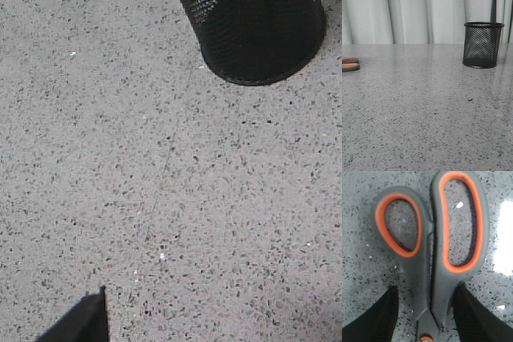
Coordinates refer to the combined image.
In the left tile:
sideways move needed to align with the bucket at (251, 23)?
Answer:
Right: 13 millimetres.
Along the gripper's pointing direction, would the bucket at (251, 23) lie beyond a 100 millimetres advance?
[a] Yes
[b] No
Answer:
a
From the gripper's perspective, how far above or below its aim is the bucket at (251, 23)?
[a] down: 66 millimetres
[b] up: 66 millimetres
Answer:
b
